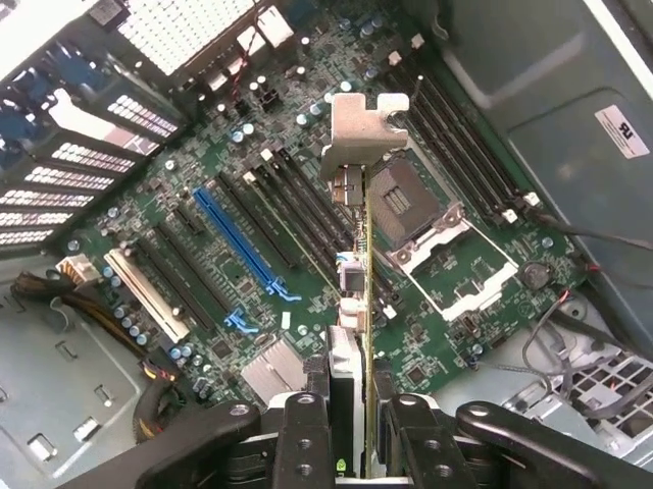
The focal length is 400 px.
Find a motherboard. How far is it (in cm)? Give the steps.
Location: (216, 249)
Endpoints: (176, 362), (478, 113)
Span in pixels = √((478 - 176)² + (362 - 113)²) = 391 px
True span ≈ 30.2 cm
Depth = focal length × true span / span in pixels = 400 × 30.2 / 391 = 30.9 cm
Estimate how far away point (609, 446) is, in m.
0.256
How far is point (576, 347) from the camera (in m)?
0.340
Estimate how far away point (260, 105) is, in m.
0.303
